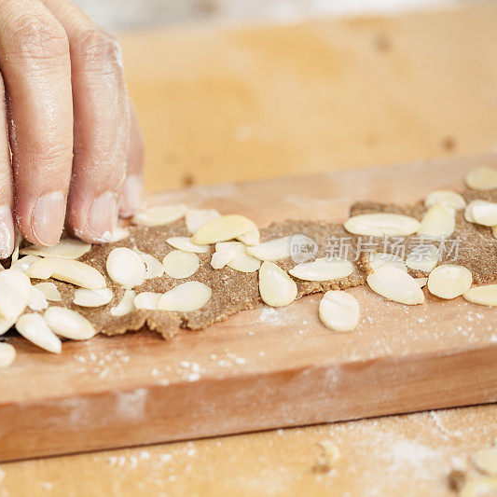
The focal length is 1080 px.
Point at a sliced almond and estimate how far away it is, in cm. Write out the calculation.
Pixel: (381, 225)
Opposite edges: (344, 224), (419, 225)
Size in pixels = sqrt((419 - 344)^2 + (225 - 224)^2) = 75 px
Real size ≈ 2.2 cm
Depth = focal length * real size / size in pixels = 1080 * 2.2 / 75 = 31.7 cm
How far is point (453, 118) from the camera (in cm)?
41.4
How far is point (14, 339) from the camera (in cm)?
28.2
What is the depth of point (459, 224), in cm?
31.9
